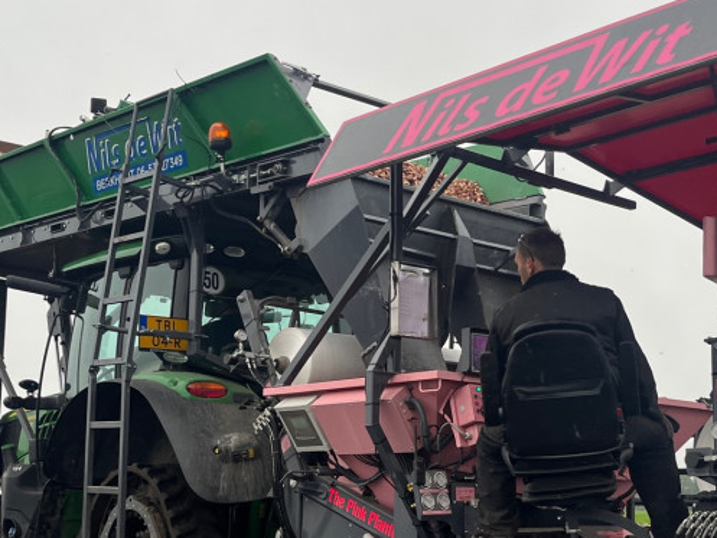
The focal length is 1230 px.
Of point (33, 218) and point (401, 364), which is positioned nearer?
point (401, 364)

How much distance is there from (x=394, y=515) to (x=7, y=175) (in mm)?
4981

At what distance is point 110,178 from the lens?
8458 millimetres

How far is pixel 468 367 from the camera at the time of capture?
229 inches

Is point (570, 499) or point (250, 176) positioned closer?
point (570, 499)

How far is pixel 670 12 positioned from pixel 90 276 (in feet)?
20.8

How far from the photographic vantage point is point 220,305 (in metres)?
8.23

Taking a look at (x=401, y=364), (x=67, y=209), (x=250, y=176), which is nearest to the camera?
(x=401, y=364)

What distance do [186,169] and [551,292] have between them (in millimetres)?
3356

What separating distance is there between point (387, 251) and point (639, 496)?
180 centimetres

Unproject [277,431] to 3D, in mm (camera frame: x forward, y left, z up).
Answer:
(6758, 440, -893)

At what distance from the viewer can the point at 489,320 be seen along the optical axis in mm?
6780

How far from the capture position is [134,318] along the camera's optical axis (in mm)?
7402

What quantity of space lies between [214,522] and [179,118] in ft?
8.13

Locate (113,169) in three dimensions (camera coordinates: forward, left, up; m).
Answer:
(8.42, 1.62, 0.65)

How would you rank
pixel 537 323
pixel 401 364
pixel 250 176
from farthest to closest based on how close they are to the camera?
1. pixel 250 176
2. pixel 401 364
3. pixel 537 323

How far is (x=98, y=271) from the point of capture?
9.50 meters

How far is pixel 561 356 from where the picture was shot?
15.9 feet

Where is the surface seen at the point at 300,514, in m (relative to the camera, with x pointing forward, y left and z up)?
(6.58, 0.31, -1.31)

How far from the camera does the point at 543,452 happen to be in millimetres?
4889

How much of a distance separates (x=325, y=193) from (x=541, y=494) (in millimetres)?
2403

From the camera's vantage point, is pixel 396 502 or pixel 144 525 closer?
pixel 396 502

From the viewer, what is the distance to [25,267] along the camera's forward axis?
10.2 metres
